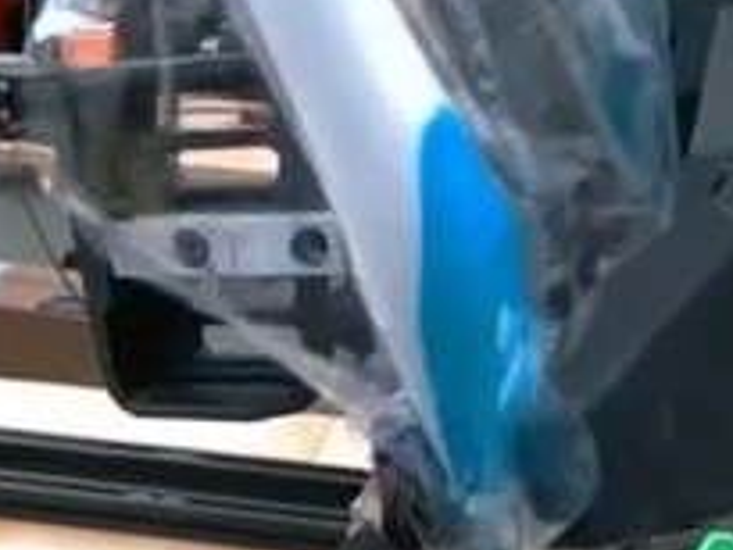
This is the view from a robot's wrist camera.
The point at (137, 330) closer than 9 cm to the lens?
no
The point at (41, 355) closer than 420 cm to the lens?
yes
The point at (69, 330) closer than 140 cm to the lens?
no
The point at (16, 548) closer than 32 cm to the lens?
no
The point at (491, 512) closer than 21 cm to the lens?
yes
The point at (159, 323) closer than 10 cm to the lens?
no
